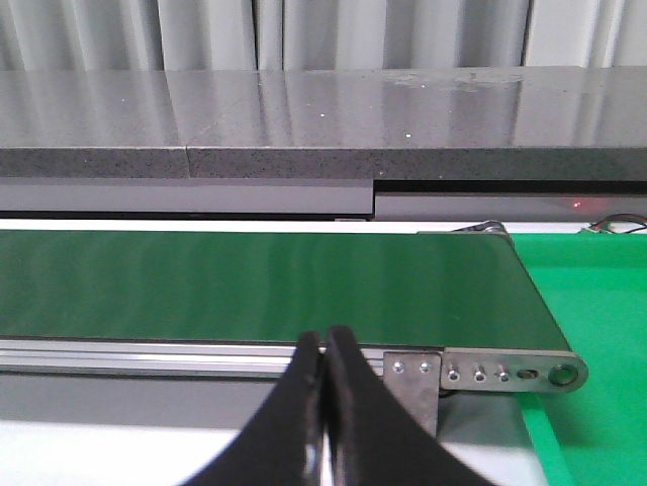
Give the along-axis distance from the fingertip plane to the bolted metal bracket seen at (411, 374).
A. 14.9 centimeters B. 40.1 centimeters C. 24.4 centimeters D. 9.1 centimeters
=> A.
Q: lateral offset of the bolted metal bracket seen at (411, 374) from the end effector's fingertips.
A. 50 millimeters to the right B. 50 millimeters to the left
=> A.
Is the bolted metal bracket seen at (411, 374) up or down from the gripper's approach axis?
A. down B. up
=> A.
